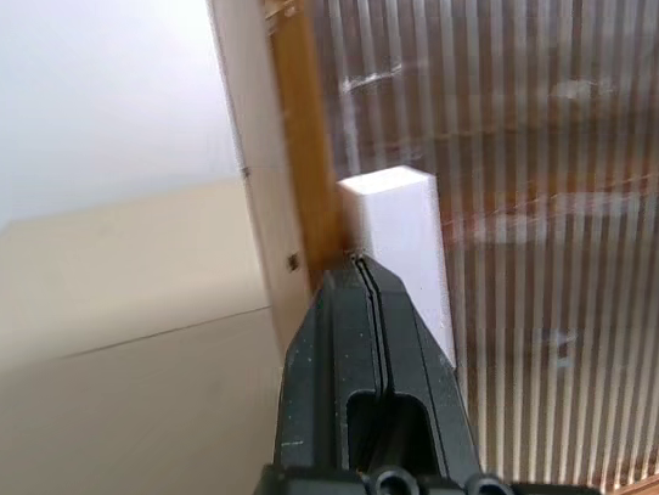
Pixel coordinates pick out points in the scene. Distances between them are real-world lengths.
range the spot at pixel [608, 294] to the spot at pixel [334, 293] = 4.6 inches
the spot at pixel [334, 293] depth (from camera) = 3.3 inches
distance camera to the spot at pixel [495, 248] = 5.2 inches
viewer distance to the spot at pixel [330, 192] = 4.3 inches
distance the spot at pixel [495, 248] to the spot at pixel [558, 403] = 2.7 inches
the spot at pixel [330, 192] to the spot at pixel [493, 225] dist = 2.0 inches
